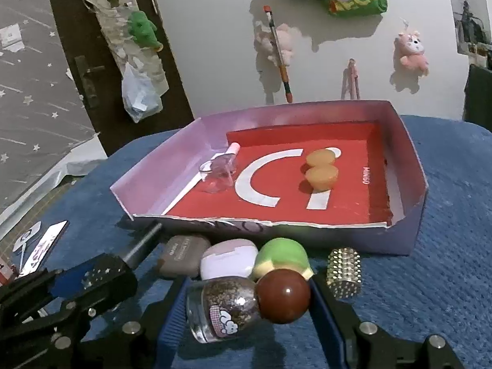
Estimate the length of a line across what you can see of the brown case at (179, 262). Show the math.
Actual span ~ 4.7 cm
Opposite edges: (173, 278), (192, 234)
Span in the image = sqrt((192 - 173)**2 + (278 - 234)**2) = 48 px
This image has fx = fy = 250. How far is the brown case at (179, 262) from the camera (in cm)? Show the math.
Depth = focal length * actual span / span in the image = 250 * 4.7 / 48 = 24.5 cm
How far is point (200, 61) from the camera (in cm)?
132.8
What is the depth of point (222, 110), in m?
1.530
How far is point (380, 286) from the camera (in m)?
0.166
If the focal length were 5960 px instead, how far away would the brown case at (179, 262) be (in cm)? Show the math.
Depth = focal length * actual span / span in the image = 5960 * 4.7 / 48 = 583.6 cm
